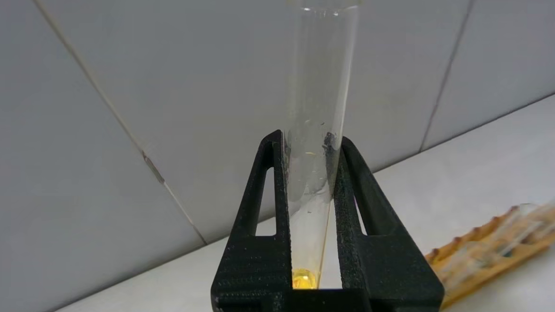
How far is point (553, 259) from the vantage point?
399 millimetres

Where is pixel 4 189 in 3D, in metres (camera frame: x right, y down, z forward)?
(-0.262, 0.032, 0.294)

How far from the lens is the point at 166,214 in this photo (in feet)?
1.32

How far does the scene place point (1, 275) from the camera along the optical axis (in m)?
0.37

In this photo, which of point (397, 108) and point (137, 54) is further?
point (397, 108)

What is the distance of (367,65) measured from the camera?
0.36 metres

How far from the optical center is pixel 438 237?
1.432ft

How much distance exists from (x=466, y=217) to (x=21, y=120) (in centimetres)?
54.7

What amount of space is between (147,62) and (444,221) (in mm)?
442

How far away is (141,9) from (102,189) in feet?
0.66

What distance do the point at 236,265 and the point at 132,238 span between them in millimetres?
394

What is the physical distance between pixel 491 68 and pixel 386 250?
1.636 feet

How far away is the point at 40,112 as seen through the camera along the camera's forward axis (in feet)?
0.85

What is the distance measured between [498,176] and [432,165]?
0.10 metres

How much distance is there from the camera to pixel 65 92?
0.26 m

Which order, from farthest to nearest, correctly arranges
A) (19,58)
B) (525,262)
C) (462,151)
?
(462,151) → (525,262) → (19,58)

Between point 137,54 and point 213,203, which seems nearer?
point 137,54

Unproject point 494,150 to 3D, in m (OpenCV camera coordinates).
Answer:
(0.376, -0.009, 0.519)

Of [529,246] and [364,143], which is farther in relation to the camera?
[364,143]

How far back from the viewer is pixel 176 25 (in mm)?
253

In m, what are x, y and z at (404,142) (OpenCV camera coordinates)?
(0.208, -0.022, 0.497)

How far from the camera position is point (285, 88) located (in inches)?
13.23

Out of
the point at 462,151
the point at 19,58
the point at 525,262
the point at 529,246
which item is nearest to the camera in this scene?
the point at 19,58
